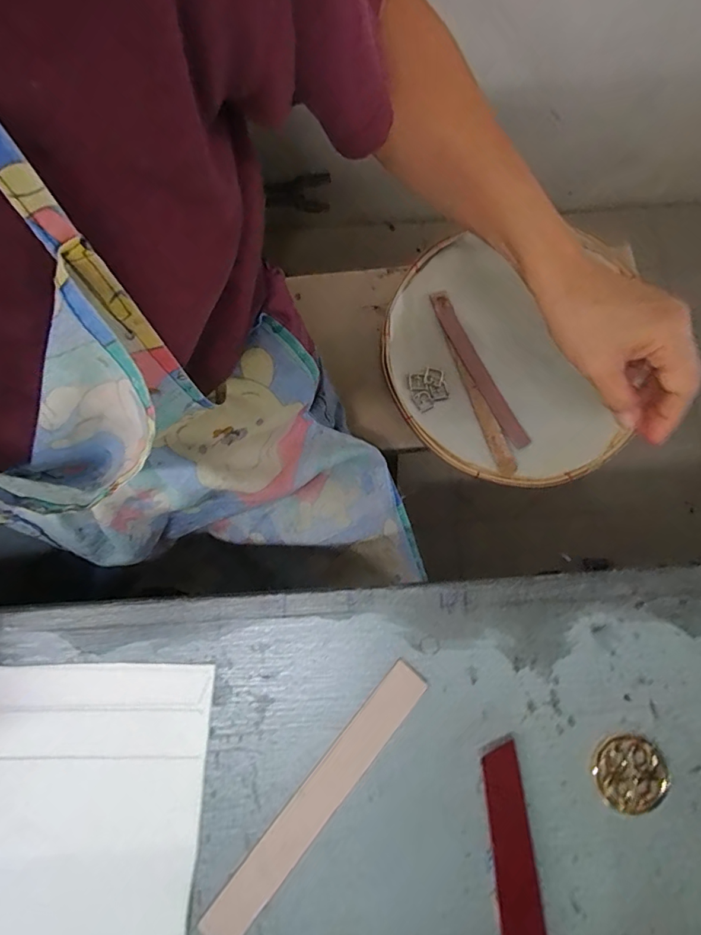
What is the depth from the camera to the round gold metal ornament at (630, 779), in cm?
29.4
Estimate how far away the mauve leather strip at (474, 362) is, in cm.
59.1
